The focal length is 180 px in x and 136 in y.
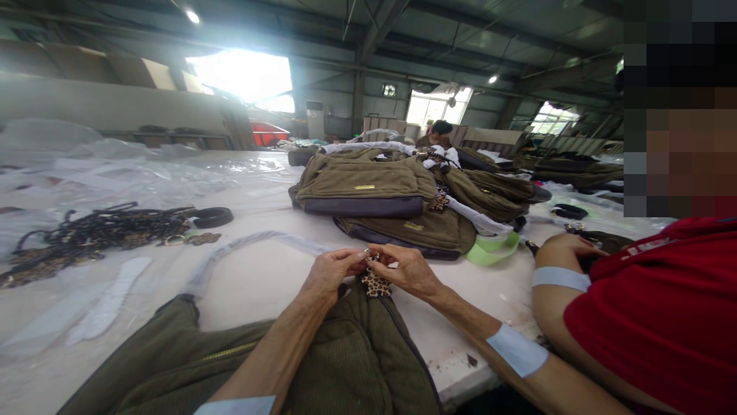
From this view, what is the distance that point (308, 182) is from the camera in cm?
45.0

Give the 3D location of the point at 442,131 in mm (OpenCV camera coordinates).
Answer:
(768, -1044, 1902)

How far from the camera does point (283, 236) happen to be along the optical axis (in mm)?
427

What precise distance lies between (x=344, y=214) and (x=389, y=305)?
22.6cm

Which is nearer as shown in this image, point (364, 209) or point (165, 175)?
point (364, 209)

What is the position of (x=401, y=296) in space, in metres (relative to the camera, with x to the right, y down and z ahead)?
(0.056, 0.208, 0.313)

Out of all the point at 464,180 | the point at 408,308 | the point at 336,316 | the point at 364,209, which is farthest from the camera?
the point at 464,180

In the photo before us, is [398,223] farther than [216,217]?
No

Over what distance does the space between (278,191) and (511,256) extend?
2.615 feet

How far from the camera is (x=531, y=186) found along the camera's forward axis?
1.451 feet

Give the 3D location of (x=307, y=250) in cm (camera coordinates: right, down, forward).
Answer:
(-13.4, 12.6, 38.5)

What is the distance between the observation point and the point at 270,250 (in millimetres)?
386

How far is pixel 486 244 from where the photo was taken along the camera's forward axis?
44.8cm

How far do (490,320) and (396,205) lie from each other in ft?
0.852

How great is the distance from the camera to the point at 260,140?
4564 millimetres

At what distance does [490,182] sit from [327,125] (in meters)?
7.189

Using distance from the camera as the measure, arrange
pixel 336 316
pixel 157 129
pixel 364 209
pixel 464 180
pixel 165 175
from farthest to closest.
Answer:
pixel 157 129, pixel 165 175, pixel 464 180, pixel 364 209, pixel 336 316

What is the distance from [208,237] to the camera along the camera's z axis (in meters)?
0.431

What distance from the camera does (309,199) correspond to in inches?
15.91

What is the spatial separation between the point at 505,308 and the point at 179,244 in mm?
685

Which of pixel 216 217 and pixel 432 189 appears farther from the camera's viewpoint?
pixel 216 217

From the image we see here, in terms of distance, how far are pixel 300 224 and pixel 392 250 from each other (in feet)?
1.081

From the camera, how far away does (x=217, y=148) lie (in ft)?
6.191
